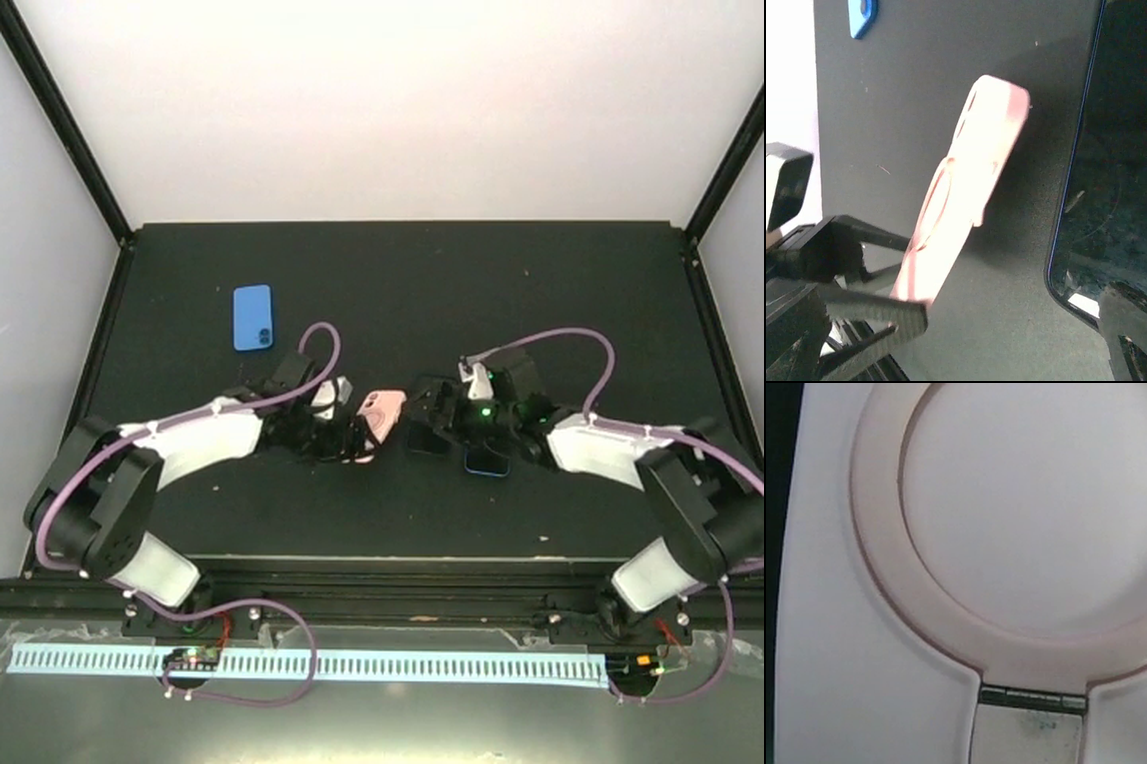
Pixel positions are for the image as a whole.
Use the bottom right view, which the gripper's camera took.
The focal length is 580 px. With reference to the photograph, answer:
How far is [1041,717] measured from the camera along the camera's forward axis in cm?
7.7

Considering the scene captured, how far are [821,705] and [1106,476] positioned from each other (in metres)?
0.050

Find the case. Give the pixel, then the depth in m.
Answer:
[1037, 746], 0.078 m

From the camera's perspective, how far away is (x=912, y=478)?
79mm

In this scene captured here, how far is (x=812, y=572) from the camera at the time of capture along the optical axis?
0.080 meters

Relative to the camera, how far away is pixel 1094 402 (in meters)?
0.078

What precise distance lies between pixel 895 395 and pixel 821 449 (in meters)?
0.012

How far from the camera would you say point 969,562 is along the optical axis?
7.8 centimetres

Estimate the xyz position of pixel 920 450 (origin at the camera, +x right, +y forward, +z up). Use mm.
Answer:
(-5, 79, 16)

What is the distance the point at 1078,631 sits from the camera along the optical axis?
0.254 ft

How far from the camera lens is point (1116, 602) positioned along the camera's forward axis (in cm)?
7.7

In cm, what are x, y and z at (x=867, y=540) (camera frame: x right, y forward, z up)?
(-1.2, 7.8, 0.4)

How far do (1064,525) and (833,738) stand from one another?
43mm

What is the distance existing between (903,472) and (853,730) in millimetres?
36

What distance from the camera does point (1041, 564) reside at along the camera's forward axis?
0.078 m
